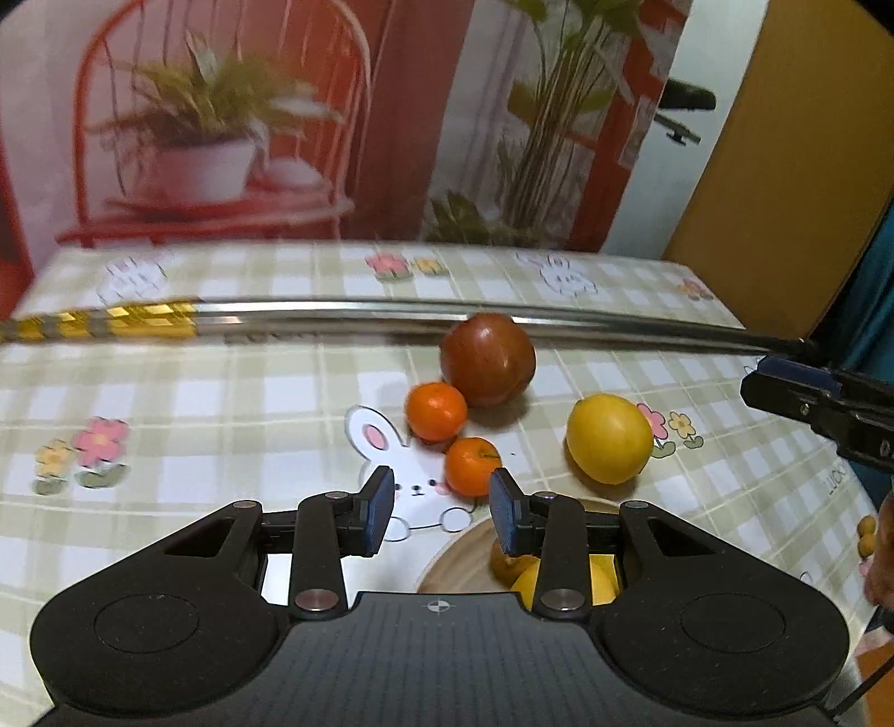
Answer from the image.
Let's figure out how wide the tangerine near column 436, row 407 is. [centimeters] around 3.7 centimeters
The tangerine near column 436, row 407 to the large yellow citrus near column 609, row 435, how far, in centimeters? around 10.8 centimeters
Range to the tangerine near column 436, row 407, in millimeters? around 246 millimeters
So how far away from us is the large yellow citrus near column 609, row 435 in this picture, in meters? around 0.239 meters
